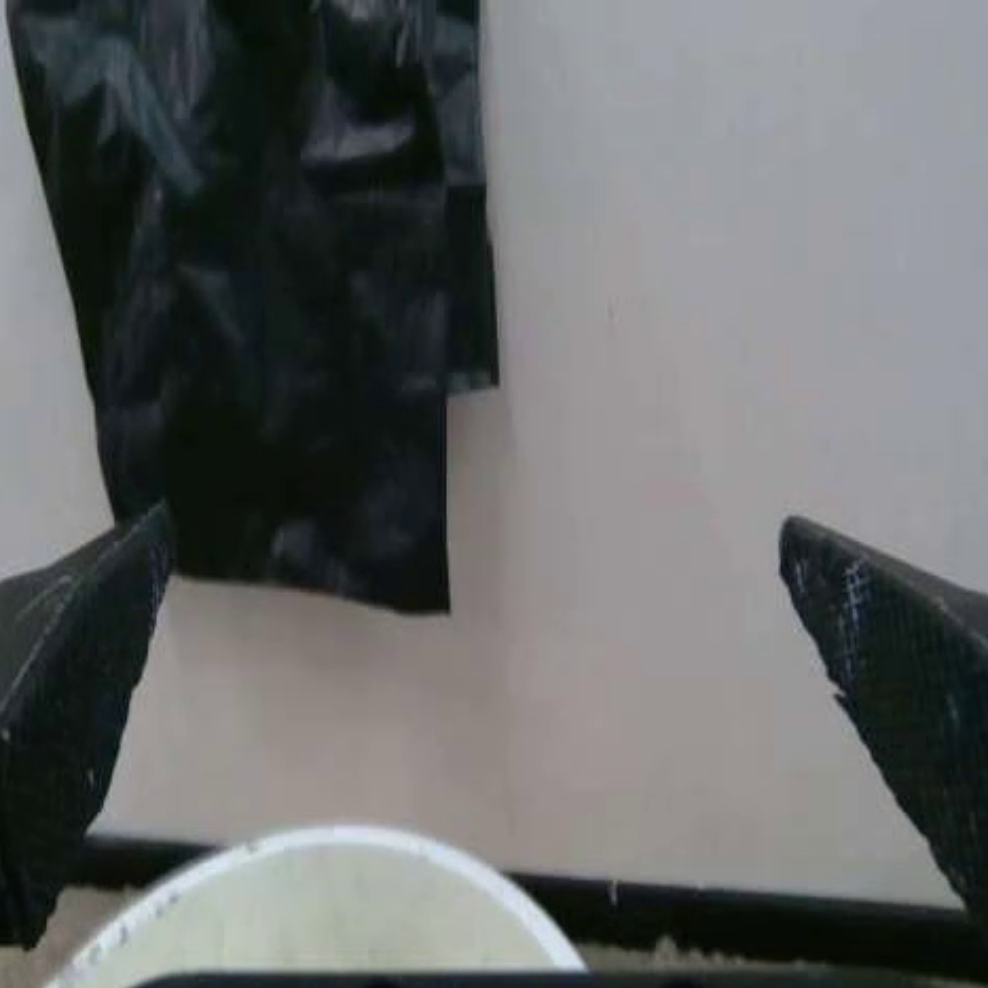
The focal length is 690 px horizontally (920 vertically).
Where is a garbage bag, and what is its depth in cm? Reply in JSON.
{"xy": [263, 170], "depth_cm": 49.4}
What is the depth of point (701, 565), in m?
0.55
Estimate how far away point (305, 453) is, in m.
0.51
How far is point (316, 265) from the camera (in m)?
0.49
